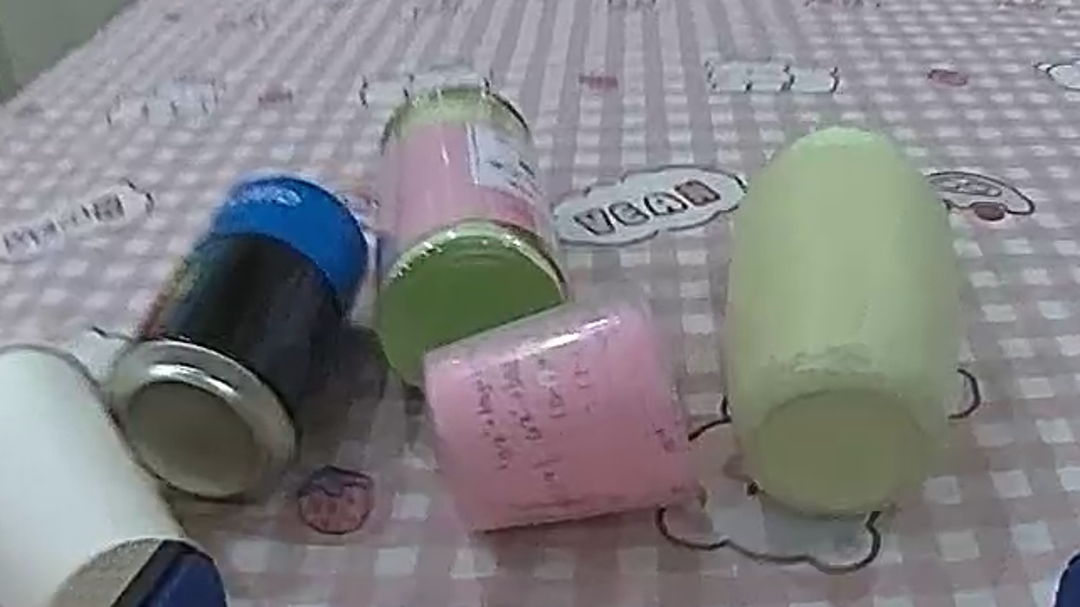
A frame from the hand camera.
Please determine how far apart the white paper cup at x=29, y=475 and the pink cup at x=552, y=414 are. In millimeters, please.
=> Roughly 146 mm in a straight line.
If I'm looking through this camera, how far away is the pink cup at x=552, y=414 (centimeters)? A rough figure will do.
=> I'd say 28 cm.
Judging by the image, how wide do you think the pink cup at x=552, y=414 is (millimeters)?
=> I'd estimate 67 mm.
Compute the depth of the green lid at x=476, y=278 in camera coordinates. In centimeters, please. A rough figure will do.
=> Roughly 33 cm from the viewpoint.
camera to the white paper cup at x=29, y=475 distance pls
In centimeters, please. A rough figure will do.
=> It's about 24 cm away.
